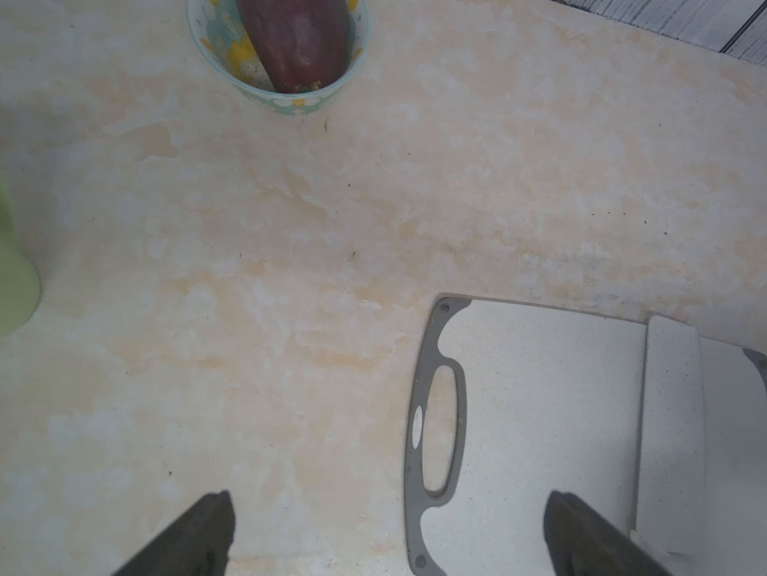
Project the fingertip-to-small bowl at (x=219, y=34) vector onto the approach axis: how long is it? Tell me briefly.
23.4 centimetres along the approach axis.
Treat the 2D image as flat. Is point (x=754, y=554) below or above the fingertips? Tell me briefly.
Point (x=754, y=554) appears below the fingertips in the 2D image.
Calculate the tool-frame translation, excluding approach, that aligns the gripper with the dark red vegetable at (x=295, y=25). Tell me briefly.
Shift 5.0 centimetres left and 13.9 centimetres up.
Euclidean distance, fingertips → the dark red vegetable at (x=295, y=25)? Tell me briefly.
It's 24.9 centimetres.
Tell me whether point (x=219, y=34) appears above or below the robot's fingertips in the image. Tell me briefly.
Point (x=219, y=34) appears above the robot's fingertips in the image.
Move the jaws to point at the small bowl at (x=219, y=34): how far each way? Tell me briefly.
Roughly 11.2 centimetres left and 14.1 centimetres up.
